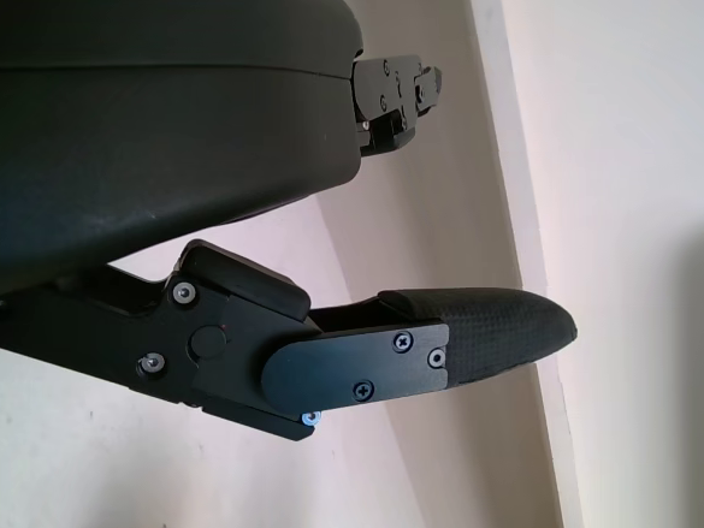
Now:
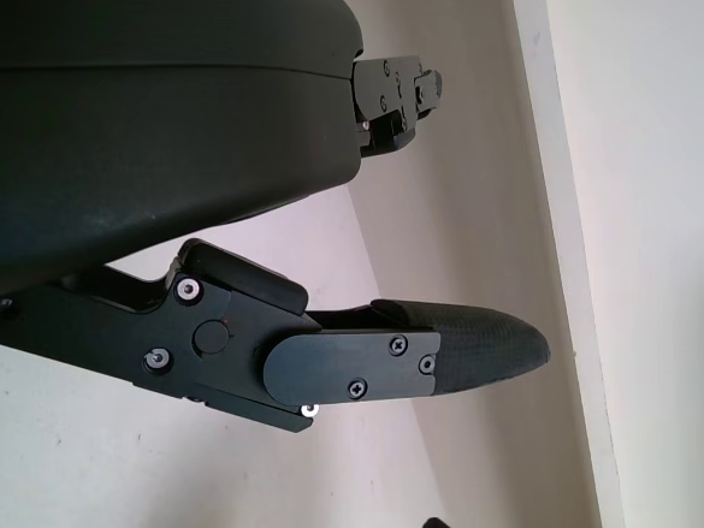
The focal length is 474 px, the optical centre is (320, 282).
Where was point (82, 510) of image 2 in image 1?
[35, 483]
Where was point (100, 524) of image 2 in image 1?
[54, 495]
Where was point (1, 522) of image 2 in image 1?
out of view
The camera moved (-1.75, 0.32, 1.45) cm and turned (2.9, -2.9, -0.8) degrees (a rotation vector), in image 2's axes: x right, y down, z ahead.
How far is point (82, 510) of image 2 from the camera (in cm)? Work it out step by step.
Same point in image 1: (35, 483)
Lens distortion: small
Without the rotation = (35, 483) rotated by (-2.9, 2.9, 0.8) degrees = (58, 502)
Shift in x = 58 - 82 = -24 px
Pixels from centre = 58 - 320 = -262 px
Depth = (focal length * move right - pixels from centre * move ahead) / shift = (474 * (-1.75) - (-262) * 1.45) / (-24) = (-829.5 - (-379.9)) / (-24) = -449.6 / (-24) = 18.7 cm
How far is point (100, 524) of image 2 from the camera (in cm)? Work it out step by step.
Same point in image 1: (54, 495)
Lens distortion: small
Without the rotation = (54, 495) rotated by (-2.9, 2.9, 0.8) degrees = (76, 515)
Shift in x = 76 - 100 = -24 px
Pixels from centre = 76 - 320 = -244 px
Depth = (focal length * move right - pixels from centre * move ahead) / shift = (474 * (-1.75) - (-244) * 1.45) / (-24) = (-829.5 - (-353.8)) / (-24) = -475.7 / (-24) = 19.8 cm
